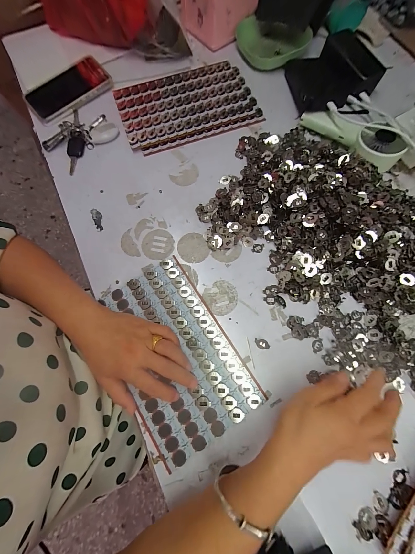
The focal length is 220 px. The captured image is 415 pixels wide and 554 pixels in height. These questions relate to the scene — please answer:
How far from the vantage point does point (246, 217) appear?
0.35 meters

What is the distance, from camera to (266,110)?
0.42m

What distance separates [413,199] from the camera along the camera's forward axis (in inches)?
14.42

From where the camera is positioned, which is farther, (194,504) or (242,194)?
(242,194)

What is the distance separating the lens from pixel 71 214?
37.4 cm

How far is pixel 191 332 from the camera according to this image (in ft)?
1.04

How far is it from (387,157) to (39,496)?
0.61 meters

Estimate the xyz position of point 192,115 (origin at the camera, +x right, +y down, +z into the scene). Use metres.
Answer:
(-0.030, -0.314, 0.417)

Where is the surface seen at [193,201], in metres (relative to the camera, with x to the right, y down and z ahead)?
(-0.025, -0.132, 0.377)

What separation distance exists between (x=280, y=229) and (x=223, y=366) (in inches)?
9.14

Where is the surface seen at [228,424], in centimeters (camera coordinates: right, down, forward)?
(2.8, 19.6, 28.8)

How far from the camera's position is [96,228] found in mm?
369

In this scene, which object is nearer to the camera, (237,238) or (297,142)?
(237,238)

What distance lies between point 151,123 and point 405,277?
1.681 ft

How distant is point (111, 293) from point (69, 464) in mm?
211

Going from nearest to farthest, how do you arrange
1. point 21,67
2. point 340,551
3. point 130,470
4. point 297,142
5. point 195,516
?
point 195,516, point 340,551, point 130,470, point 297,142, point 21,67

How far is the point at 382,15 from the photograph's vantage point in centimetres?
47.9

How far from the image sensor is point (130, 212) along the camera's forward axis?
1.237 feet

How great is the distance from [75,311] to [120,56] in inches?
21.65

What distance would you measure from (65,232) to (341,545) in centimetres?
146.2

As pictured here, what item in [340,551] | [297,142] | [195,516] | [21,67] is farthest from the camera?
[21,67]

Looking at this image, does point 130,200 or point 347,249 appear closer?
point 347,249

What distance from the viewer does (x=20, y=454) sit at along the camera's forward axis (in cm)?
17.5
